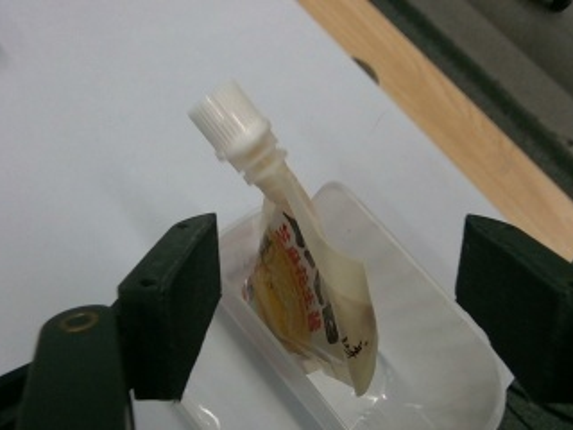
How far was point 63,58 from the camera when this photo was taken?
0.950 ft

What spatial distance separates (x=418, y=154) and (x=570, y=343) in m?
0.264

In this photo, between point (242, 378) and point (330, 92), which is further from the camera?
point (330, 92)

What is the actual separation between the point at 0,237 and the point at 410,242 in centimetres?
26.5

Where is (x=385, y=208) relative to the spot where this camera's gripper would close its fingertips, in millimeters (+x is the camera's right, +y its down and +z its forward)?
(60, -11, 177)

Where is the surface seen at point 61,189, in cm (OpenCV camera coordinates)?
(-14.3, -1.7, 25.4)

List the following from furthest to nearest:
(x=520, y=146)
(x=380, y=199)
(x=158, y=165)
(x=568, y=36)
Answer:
(x=568, y=36), (x=520, y=146), (x=380, y=199), (x=158, y=165)

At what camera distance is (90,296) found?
0.234 metres

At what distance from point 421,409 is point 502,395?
0.066m

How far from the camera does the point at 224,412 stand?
0.727ft

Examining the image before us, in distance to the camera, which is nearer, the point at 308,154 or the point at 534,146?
the point at 308,154

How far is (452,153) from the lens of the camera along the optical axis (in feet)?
1.128

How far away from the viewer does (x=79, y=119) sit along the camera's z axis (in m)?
0.274

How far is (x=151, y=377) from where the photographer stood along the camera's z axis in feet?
0.231

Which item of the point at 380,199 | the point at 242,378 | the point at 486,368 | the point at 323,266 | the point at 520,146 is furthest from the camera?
the point at 520,146

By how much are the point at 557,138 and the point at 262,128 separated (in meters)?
1.402

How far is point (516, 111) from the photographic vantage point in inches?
47.29

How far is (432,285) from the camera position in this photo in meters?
0.175

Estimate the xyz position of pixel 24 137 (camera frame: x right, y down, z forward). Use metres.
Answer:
(-0.172, -0.051, 0.263)

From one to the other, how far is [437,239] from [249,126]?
0.221 metres

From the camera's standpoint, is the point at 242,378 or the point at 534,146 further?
the point at 534,146

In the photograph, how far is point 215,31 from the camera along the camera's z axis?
1.058ft

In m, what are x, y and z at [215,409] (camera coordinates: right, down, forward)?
(-0.040, 0.110, 0.222)

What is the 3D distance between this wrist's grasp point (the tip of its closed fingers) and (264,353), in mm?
149

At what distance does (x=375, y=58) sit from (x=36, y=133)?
28.9 cm

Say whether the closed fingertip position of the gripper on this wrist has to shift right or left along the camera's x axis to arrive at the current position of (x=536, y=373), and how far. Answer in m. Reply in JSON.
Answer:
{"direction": "right", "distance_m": 0.033}

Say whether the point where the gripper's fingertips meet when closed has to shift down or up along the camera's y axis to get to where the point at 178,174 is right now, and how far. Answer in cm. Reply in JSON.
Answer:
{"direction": "up", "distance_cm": 3.4}
